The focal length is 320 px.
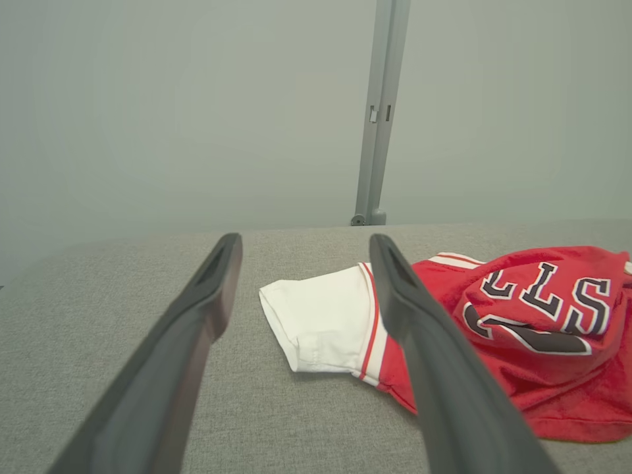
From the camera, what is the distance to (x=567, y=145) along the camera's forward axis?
2.712 ft

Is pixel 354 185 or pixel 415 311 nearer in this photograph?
pixel 415 311

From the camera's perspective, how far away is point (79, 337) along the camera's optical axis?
0.280 m

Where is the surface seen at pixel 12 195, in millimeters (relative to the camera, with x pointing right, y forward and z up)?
(-663, 638, 91)

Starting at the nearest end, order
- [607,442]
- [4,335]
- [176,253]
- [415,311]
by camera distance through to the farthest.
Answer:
1. [415,311]
2. [607,442]
3. [4,335]
4. [176,253]

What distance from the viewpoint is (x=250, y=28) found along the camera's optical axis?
57.8cm

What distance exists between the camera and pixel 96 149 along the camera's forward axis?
62.7 centimetres

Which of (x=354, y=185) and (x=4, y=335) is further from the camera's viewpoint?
(x=354, y=185)

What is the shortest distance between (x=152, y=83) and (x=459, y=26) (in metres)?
0.630

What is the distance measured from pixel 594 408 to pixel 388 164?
622 millimetres

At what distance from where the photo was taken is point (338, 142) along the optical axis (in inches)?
28.24

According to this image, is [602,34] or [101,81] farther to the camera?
[602,34]

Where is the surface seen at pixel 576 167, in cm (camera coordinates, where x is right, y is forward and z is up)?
(68.7, 86.5, 18.4)

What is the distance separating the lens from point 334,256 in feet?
1.343

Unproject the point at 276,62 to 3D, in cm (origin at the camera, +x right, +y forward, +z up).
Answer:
(-7.7, 61.4, 34.5)

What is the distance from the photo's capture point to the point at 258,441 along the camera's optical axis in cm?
21.5

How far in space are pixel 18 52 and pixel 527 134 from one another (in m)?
1.099

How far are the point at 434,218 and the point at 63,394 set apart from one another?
840 mm

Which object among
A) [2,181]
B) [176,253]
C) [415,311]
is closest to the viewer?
[415,311]

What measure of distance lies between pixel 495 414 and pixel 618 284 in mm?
249

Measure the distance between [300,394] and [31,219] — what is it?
78.0 cm

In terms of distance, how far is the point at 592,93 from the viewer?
0.766 m

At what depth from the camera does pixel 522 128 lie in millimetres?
785
